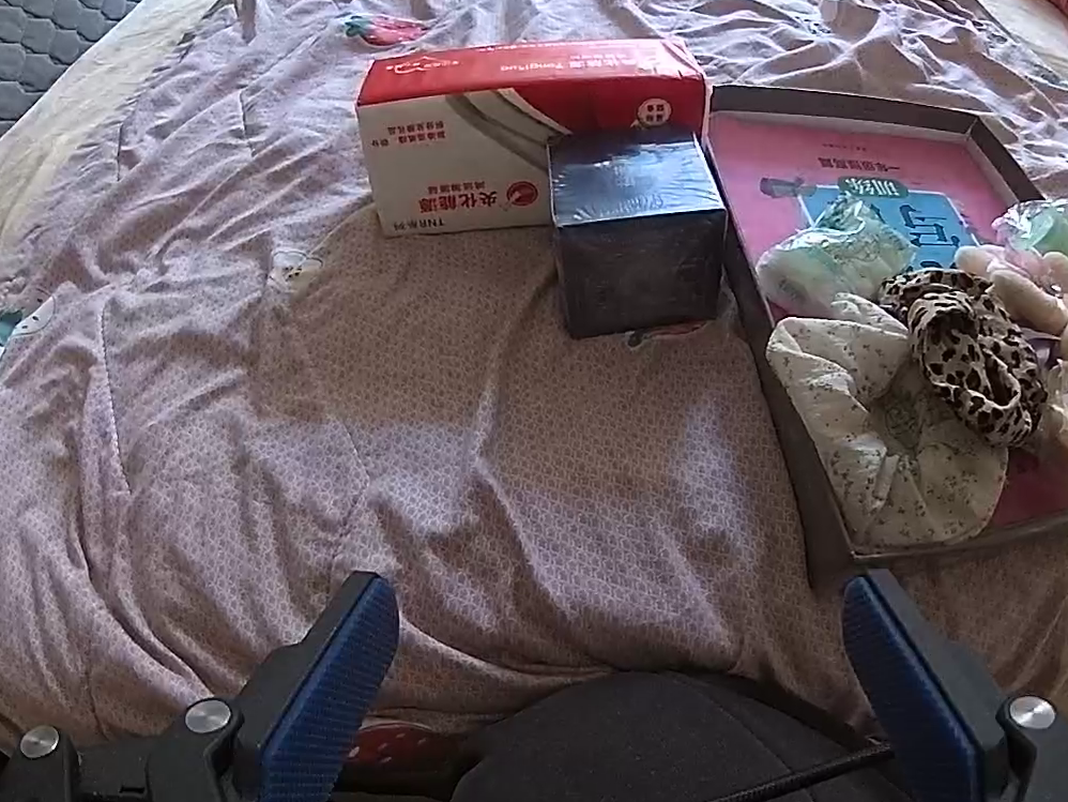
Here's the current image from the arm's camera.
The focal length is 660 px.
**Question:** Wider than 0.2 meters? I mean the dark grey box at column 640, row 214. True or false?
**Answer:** false

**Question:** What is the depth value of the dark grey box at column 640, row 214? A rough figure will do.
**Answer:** roughly 0.27 meters

